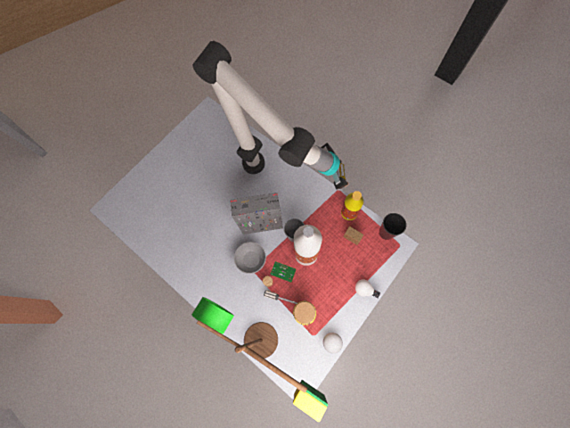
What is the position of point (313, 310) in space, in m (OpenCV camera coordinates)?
(0.088, 0.305, 1.017)

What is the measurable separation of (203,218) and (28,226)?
1726mm

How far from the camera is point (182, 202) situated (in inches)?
51.75

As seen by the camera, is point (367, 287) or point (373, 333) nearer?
point (367, 287)

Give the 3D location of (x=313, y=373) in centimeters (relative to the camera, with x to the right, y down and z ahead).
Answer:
(9.8, 53.8, 109.2)

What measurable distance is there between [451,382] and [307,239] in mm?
1498

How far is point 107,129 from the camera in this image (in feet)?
8.056

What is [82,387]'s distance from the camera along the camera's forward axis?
188.2cm

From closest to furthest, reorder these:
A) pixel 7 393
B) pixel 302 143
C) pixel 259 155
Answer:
pixel 302 143
pixel 259 155
pixel 7 393

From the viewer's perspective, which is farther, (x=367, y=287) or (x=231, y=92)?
(x=367, y=287)

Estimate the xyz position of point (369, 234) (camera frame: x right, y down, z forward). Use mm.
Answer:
(323, 77, 1238)

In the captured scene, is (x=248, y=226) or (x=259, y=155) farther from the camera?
(x=259, y=155)

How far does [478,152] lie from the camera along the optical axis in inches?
89.12

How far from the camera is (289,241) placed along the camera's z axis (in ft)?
4.074

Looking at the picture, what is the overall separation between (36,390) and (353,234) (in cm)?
207.3

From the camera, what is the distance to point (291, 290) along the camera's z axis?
1.182m

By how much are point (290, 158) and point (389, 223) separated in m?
0.560

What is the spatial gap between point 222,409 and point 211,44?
6.009 ft

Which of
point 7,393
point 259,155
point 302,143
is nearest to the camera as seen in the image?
point 302,143

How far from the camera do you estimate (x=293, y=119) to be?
2.414 meters

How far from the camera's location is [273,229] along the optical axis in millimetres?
1256

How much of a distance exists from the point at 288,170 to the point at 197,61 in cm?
60.9

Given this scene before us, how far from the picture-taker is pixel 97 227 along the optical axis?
2.200 metres
